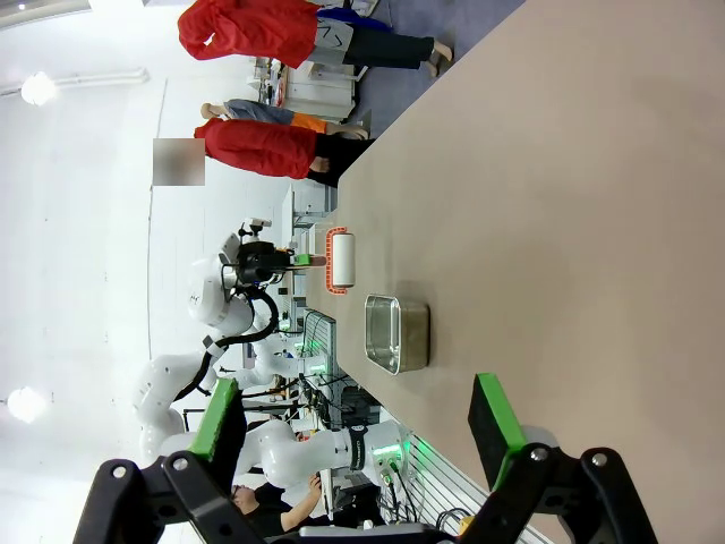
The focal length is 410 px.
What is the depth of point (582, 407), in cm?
32.8
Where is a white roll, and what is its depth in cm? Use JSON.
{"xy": [343, 243], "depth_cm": 80.1}
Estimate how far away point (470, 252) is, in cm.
53.3
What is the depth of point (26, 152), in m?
3.502
